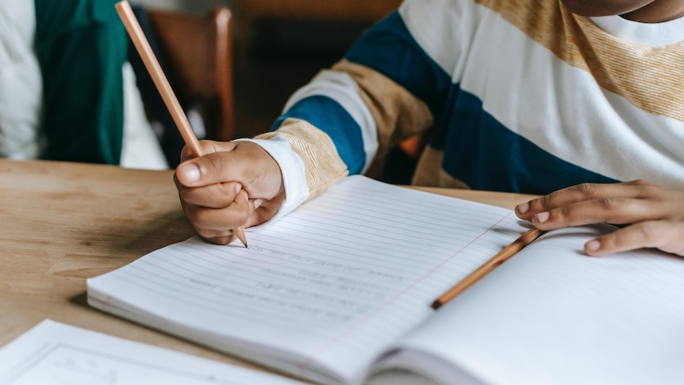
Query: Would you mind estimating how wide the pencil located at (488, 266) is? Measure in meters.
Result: 0.006 meters
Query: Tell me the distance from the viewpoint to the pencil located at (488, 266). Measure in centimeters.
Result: 59.4 centimeters
